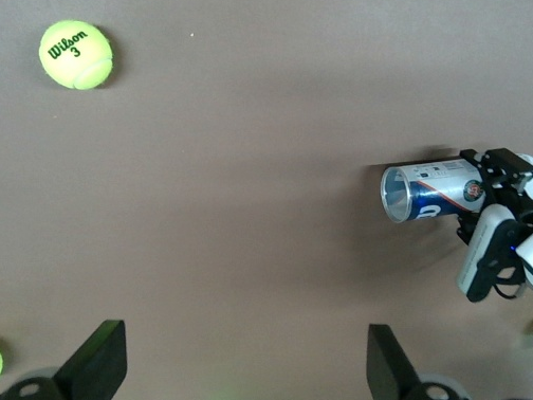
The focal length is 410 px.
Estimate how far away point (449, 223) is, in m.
0.63
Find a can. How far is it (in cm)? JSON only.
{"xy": [428, 189], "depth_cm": 51.6}
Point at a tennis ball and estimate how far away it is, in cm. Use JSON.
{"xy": [75, 52], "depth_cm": 39.6}
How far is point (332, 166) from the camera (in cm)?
56.0
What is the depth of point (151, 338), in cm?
58.8
